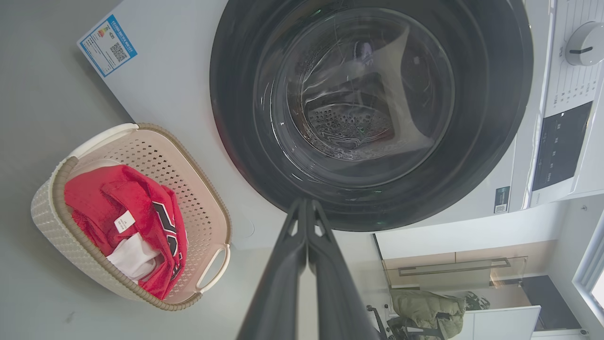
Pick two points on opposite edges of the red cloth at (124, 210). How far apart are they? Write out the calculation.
True span ~ 20.0 cm
Edge pixels: (82, 174), (184, 263)
Span in the image = sqrt((184 - 82)**2 + (263 - 174)**2) = 135 px
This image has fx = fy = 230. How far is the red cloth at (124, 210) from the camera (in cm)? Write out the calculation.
Distance = focal length * true span / span in the image = 230 * 20.0 / 135 = 34.1 cm
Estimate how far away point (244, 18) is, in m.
0.304
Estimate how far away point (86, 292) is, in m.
0.353
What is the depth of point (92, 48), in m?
0.370
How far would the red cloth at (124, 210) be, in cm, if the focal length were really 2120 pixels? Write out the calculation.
Distance = focal length * true span / span in the image = 2120 * 20.0 / 135 = 314.1 cm
